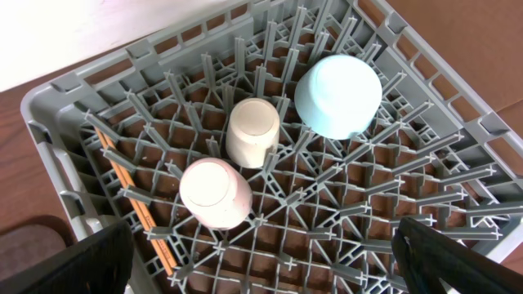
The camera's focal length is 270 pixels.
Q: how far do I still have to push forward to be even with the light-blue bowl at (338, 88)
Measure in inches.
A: 10.4 in
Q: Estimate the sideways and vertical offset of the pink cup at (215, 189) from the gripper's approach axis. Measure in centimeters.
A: 4.3 cm left and 7.1 cm down
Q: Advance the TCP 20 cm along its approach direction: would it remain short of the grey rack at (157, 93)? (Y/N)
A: Y
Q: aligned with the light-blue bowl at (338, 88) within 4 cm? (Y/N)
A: N
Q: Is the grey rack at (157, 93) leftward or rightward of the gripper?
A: Left
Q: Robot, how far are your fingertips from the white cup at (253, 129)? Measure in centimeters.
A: 21.1 cm
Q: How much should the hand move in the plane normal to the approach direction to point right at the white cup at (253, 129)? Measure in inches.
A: 0.3 in left and 1.4 in down
